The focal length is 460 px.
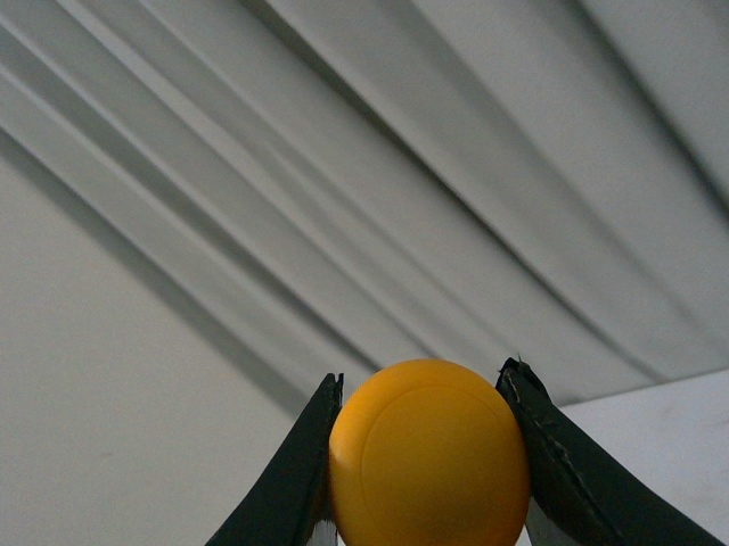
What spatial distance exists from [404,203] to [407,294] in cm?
14.3

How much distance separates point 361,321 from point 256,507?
0.617 m

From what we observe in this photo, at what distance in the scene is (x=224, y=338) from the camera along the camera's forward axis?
36.15 inches

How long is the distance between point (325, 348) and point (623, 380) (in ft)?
1.489

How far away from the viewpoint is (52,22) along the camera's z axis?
56.8 cm

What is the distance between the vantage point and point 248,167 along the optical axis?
57.0 centimetres

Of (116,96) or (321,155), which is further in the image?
(116,96)

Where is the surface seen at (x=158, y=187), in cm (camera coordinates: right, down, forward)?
(-32.1, -14.2, 69.9)

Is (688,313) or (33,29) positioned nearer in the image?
(688,313)

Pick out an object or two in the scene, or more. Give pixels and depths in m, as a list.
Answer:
- gray curtain [343, 171]: 0.499 m
- white table [672, 398]: 0.496 m
- yellow button [429, 461]: 0.074 m

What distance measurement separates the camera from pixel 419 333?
25.09 inches

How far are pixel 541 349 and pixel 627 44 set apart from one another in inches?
13.74

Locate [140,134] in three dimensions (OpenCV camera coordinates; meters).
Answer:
(-0.312, -0.200, 0.625)

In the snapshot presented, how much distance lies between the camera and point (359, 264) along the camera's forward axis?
59.6 centimetres

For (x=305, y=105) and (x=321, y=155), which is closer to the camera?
(x=305, y=105)

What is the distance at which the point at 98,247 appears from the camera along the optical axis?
0.869 m

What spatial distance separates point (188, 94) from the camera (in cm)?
53.4

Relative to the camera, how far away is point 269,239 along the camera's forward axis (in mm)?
649
